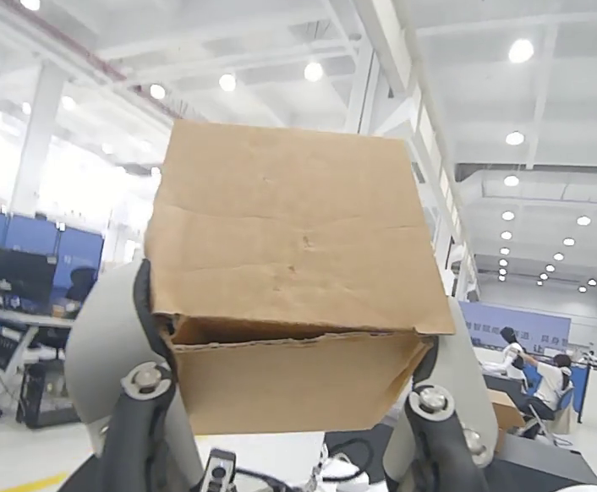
The scene depth at the point at (54, 394) is 2702mm.
Taking depth into account, the point at (222, 255) and the point at (54, 394) are 3289mm apart.
The scene depth at the point at (29, 409) is 2566mm.
The camera sees the point at (155, 139) at a depth of 7705mm.
